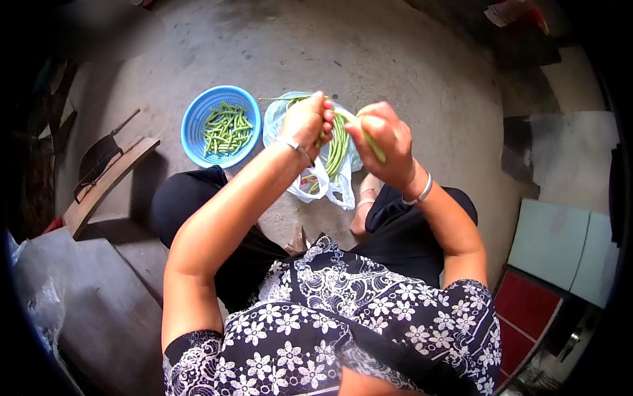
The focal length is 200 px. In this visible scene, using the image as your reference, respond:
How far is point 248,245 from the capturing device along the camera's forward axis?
2.939ft

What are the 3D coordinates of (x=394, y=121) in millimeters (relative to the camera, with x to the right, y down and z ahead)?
(88, -82, 200)

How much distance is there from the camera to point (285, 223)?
2.326 ft

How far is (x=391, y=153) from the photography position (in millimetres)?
202

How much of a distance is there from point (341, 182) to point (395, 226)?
297mm

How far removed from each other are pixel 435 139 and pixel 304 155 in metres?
0.824

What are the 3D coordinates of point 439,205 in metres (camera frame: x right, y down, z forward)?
(0.183, 0.015, 0.258)

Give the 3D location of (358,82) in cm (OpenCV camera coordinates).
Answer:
(17.2, -44.9, 70.1)

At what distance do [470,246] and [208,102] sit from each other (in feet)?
2.643

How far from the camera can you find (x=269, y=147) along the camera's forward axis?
0.227 metres

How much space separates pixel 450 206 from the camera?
0.842 ft

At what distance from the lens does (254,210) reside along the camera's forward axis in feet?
0.757

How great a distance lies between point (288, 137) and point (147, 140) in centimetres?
69.1

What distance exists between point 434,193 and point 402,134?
4.46 inches

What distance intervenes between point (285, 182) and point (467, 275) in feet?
1.026

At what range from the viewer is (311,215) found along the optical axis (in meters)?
0.744

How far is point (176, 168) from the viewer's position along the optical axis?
0.619 metres

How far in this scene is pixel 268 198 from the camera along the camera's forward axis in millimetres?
238
